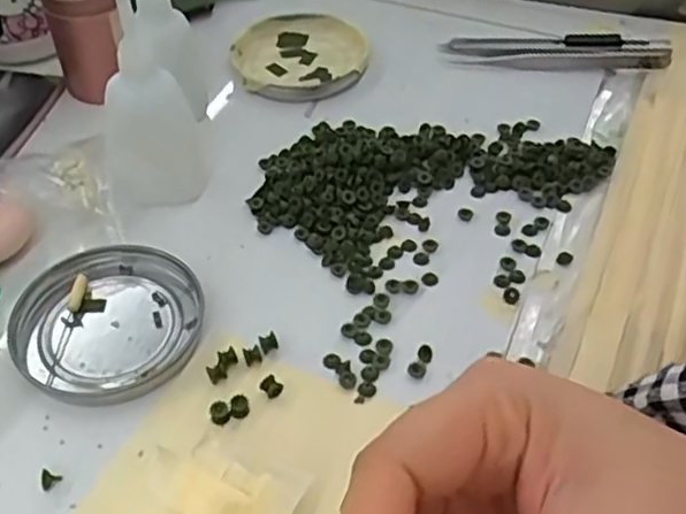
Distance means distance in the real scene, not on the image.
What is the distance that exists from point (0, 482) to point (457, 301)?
7.74 inches

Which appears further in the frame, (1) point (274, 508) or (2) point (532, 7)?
(2) point (532, 7)

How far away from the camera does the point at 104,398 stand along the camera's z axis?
296 millimetres

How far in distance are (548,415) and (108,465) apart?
0.553 ft

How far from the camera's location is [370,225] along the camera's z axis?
0.36 m

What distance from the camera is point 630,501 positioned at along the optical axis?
0.18m

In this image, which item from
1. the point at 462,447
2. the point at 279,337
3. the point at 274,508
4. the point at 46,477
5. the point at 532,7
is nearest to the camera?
the point at 462,447

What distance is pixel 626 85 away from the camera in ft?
1.46

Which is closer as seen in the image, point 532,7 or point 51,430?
point 51,430

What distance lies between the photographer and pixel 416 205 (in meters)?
0.38

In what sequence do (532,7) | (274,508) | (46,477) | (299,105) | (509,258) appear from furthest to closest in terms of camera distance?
(532,7) → (299,105) → (509,258) → (46,477) → (274,508)

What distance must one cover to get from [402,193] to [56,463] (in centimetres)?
20.2

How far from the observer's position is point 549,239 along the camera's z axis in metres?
0.36

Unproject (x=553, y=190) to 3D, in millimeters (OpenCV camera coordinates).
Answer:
(103, -33, 381)

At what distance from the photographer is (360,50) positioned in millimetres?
458

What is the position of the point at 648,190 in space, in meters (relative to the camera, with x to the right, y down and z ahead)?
(0.148, -0.032, 0.378)

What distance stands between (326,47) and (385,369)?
9.54 inches

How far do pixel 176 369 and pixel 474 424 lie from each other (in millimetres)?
157

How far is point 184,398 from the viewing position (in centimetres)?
29.6

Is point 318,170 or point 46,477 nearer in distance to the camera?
point 46,477

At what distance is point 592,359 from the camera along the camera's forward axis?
308mm

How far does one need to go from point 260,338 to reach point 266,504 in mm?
91

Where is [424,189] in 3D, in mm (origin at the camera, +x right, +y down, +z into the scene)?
(40, -34, 382)
